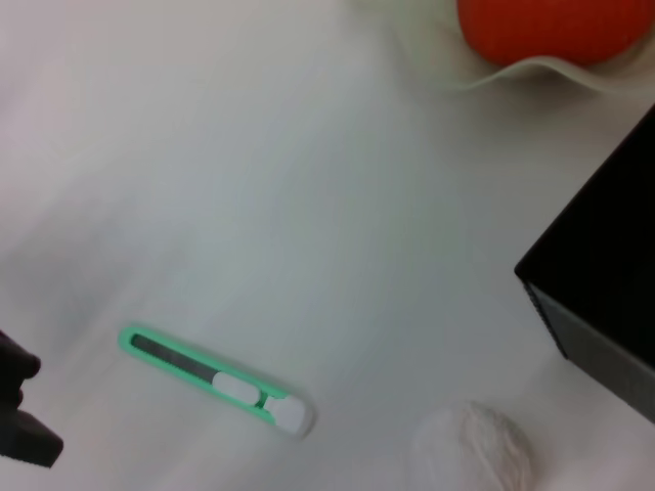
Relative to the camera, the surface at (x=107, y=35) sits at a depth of 459 mm.
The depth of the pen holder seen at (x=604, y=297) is 245 mm.
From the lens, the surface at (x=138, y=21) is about 450 mm away.
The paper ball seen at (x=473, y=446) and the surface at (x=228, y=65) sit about 271 mm from each other.
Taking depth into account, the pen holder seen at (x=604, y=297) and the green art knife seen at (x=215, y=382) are 179 mm apart.
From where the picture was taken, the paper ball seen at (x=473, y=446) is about 251 mm away.
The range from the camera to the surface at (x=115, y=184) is 397 mm.
